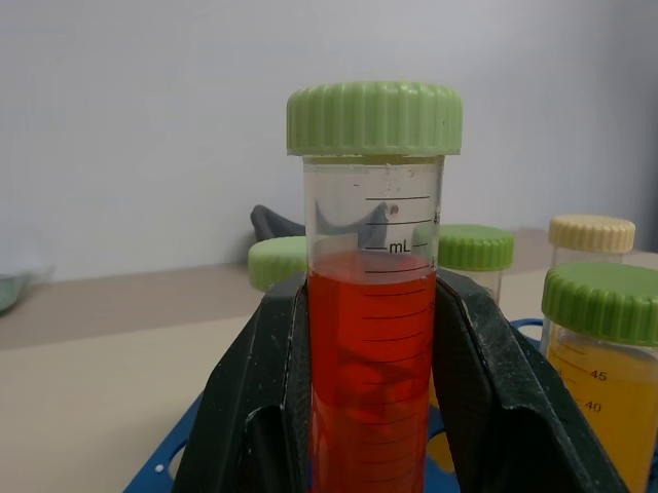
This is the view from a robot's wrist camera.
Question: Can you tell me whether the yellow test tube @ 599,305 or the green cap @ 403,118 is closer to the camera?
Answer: Closer: the green cap

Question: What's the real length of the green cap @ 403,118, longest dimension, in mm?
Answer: I'd put the green cap @ 403,118 at 33 mm.

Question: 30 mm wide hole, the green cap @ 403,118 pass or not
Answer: Yes.

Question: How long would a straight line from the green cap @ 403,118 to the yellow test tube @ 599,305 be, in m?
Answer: roughly 0.073 m

